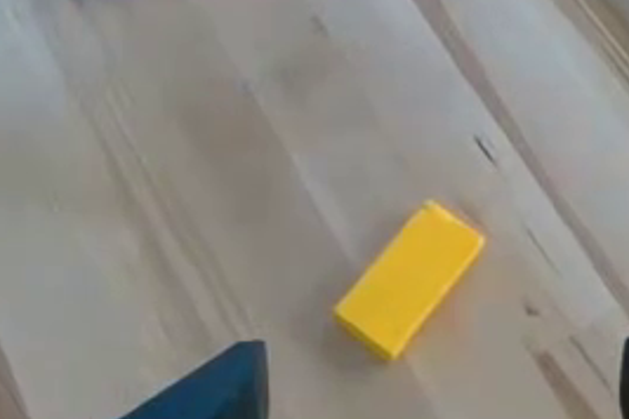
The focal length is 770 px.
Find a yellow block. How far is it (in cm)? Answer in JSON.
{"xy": [399, 293], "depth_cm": 29.5}
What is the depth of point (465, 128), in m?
0.339
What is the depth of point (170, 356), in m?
0.297
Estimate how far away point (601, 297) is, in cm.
31.4
